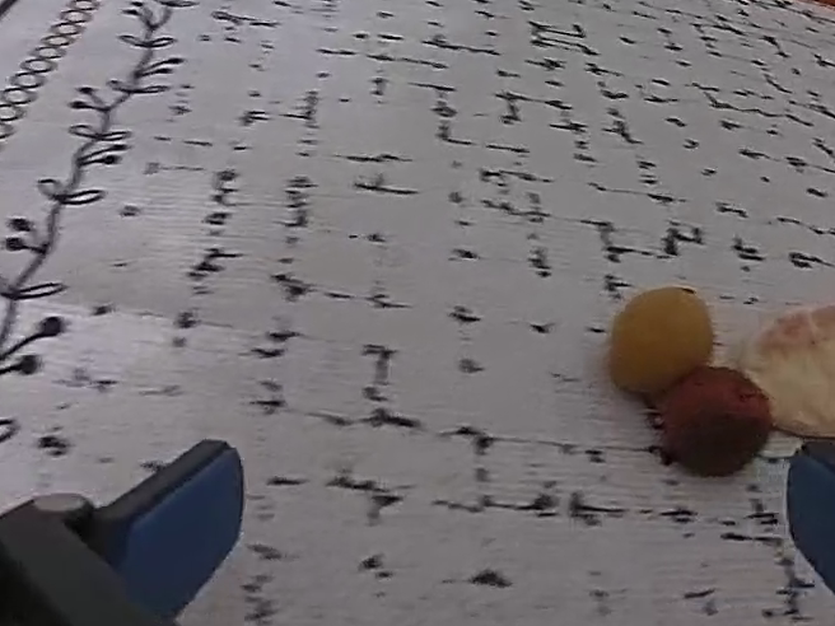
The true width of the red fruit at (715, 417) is 26 millimeters.
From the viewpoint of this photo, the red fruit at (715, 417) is 207 millimeters away.
